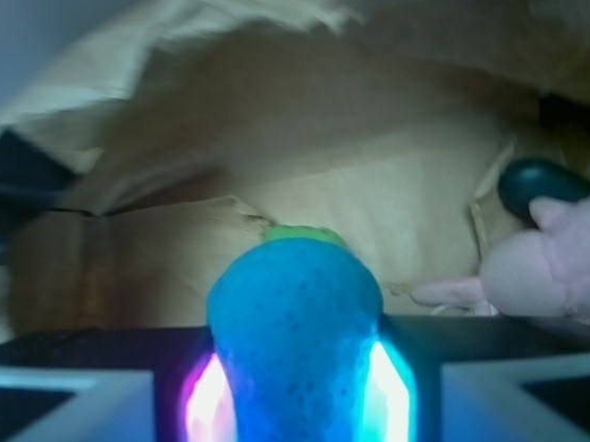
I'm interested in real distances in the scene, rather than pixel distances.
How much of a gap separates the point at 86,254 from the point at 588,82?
0.737 ft

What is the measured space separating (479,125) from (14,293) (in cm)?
22.3

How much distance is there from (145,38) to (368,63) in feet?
0.31

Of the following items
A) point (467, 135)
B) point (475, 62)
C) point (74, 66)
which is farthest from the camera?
point (467, 135)

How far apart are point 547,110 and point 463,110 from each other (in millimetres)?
37

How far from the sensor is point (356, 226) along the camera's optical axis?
0.567ft

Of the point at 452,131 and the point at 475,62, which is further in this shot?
the point at 452,131

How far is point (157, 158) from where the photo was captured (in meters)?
0.17

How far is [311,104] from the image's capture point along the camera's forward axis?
0.17 m

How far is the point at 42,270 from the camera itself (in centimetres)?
14.5

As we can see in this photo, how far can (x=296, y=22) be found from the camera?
0.09 m

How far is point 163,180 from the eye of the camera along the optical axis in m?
0.18

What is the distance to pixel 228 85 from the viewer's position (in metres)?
0.14

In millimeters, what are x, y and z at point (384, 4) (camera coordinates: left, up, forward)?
(-26, 61, 97)

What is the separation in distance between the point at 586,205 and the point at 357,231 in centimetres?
9.2

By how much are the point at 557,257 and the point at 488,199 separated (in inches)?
1.74

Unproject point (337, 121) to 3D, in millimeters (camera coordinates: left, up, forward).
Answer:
(-21, 49, 172)

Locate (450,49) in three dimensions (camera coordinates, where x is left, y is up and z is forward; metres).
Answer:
(-0.056, 0.062, 0.125)

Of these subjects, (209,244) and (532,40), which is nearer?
(532,40)

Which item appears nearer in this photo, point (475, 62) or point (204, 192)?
point (475, 62)

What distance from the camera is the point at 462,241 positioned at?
0.16 meters

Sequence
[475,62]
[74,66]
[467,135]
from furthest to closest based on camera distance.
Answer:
[467,135]
[475,62]
[74,66]

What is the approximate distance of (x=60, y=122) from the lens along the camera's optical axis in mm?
90
